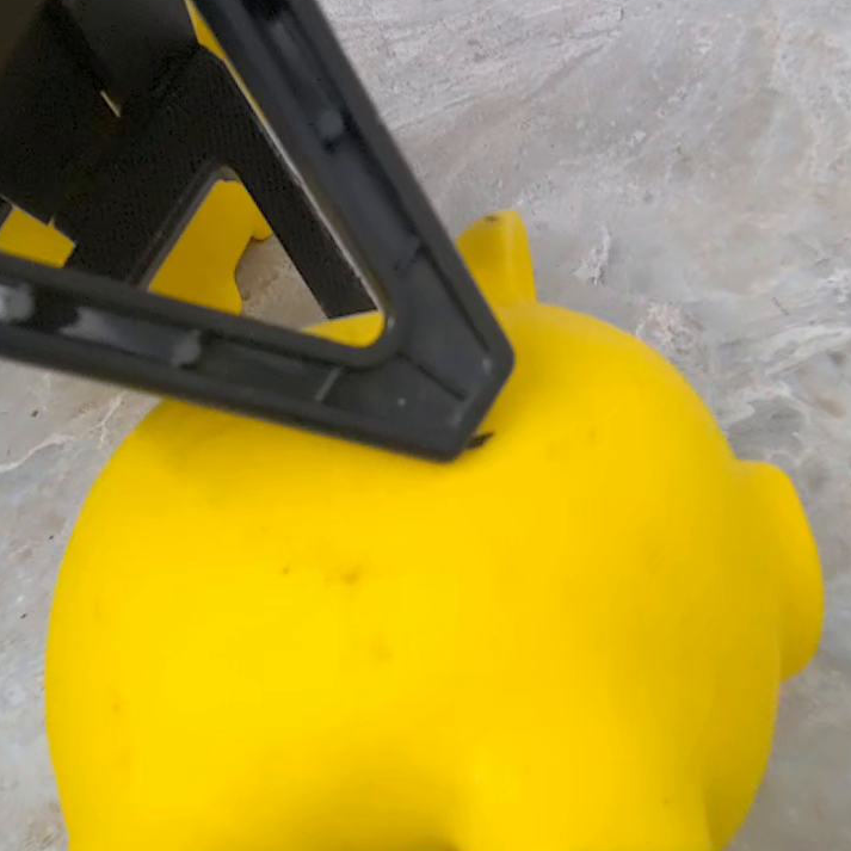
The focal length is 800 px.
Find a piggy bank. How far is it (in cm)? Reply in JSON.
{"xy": [415, 679], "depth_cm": 8.8}
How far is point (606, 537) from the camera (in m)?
0.10
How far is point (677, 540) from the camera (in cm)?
10.2
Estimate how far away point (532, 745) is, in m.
0.09
